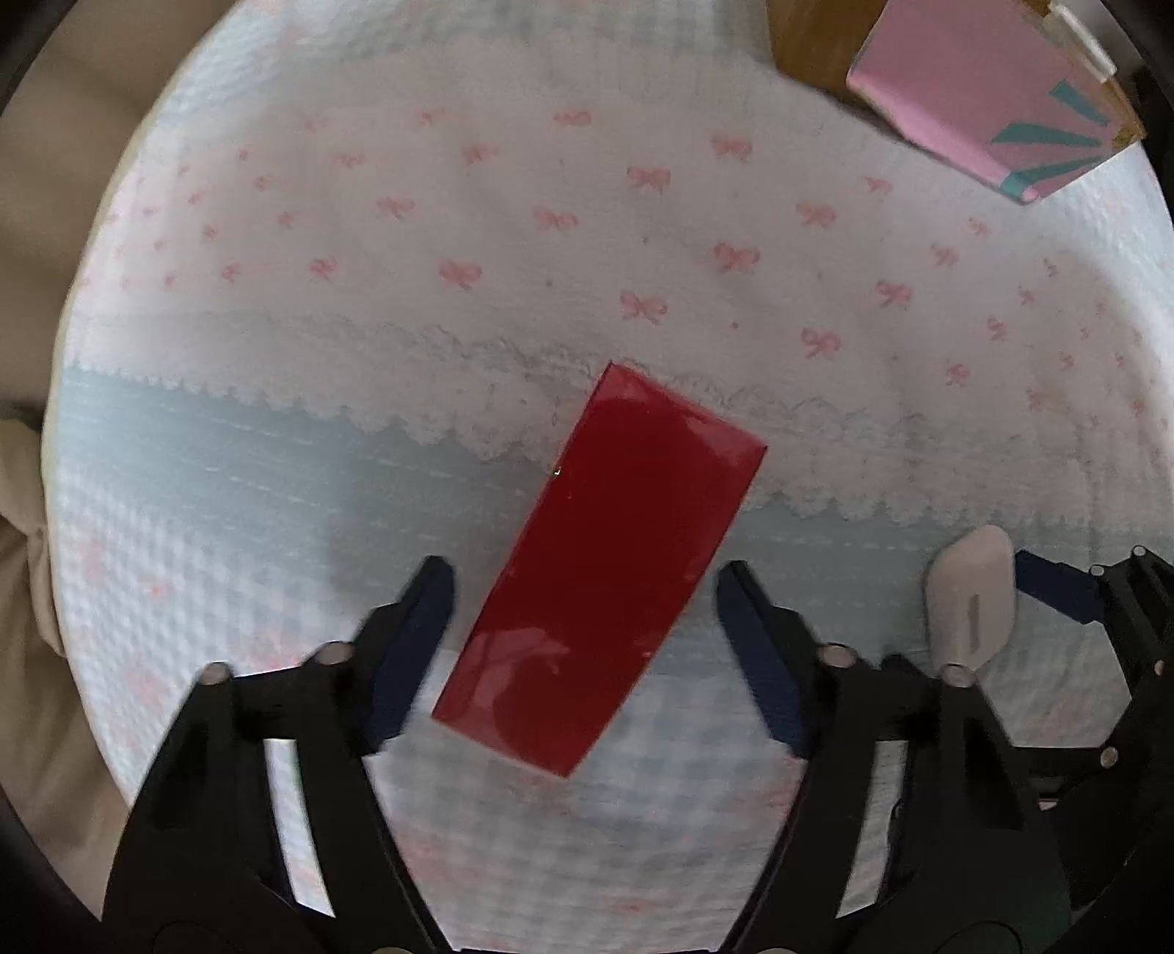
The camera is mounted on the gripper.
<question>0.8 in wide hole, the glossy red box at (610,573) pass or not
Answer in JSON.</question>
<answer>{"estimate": false}</answer>
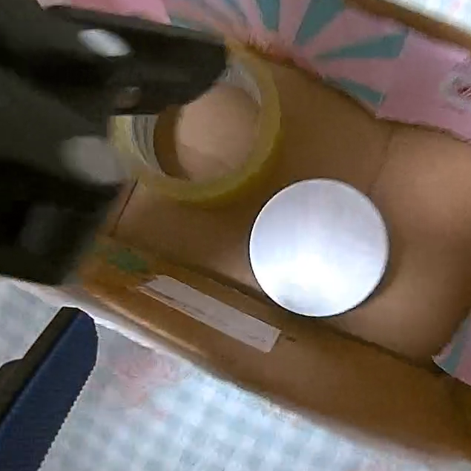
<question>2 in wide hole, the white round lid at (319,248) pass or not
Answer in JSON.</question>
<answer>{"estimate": false}</answer>
